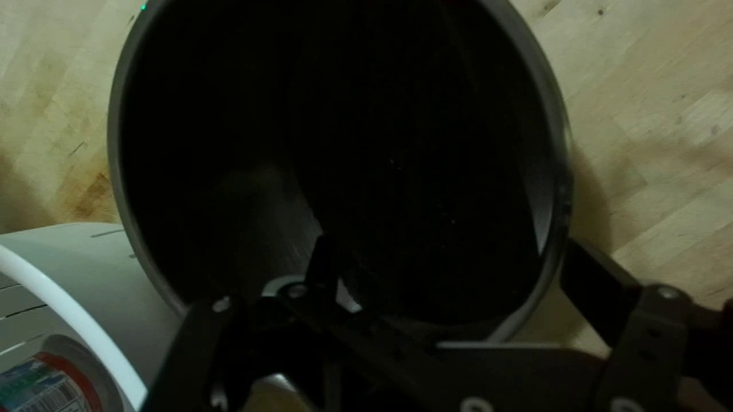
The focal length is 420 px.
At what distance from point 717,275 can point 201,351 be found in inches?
11.86

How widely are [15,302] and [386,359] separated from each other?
1.260 feet

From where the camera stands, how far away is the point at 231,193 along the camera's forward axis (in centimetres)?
26.1

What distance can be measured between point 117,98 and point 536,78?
0.614 feet

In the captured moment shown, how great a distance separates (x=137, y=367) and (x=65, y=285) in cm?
5.0

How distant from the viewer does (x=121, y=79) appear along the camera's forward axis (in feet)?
0.645

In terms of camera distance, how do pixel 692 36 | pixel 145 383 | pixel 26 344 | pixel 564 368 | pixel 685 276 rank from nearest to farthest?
pixel 564 368 < pixel 145 383 < pixel 692 36 < pixel 685 276 < pixel 26 344

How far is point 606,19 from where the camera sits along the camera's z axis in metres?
0.237

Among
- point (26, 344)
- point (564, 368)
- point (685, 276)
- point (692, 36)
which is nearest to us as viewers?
point (564, 368)

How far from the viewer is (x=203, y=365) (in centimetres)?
8.7

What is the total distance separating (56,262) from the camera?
0.209m

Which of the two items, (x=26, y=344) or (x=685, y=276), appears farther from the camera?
(x=26, y=344)

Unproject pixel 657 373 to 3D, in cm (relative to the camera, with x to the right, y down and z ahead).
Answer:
(5.4, 3.1, 7.9)

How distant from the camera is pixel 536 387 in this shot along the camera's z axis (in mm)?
84

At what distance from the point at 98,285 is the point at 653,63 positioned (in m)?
0.321

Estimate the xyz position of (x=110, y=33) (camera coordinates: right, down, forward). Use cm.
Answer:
(-19.9, -13.5, 32.4)

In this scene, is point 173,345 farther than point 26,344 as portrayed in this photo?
No

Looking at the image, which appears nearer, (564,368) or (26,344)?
(564,368)

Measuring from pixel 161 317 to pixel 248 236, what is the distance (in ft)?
0.223

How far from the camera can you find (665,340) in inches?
3.50

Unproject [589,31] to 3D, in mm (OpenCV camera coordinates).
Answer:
(126, -102, 241)

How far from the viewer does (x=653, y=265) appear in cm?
26.7

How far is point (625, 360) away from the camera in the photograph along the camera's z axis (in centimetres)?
8.2
